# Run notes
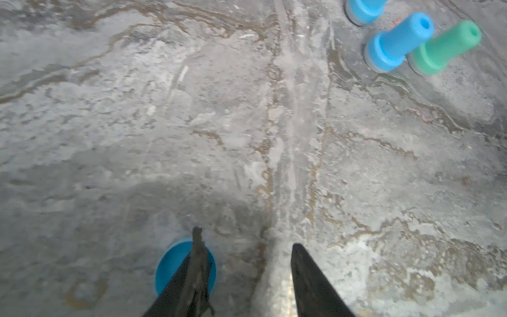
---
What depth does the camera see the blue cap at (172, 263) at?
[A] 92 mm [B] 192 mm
A
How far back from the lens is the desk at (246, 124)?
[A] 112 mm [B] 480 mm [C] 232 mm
A
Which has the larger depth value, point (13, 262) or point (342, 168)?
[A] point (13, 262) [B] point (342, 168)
B
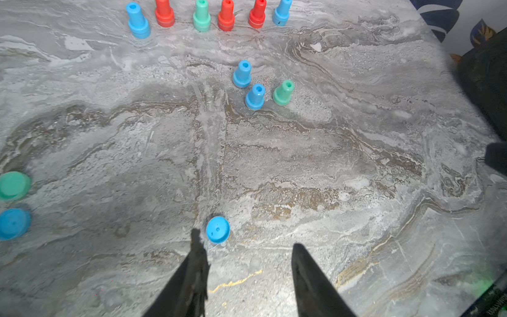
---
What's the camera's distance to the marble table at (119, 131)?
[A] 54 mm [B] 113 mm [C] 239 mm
C
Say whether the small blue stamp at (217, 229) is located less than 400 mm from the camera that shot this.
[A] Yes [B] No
A
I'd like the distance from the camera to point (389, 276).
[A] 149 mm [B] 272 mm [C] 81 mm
B
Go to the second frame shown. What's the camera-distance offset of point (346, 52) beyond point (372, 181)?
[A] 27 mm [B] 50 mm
B
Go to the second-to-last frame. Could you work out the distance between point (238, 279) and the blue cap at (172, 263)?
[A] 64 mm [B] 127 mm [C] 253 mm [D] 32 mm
D
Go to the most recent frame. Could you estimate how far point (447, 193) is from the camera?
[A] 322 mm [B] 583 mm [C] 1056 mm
A
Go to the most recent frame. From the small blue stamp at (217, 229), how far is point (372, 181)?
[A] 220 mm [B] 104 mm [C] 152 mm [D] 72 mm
A
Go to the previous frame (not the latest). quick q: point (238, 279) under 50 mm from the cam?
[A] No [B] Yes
A
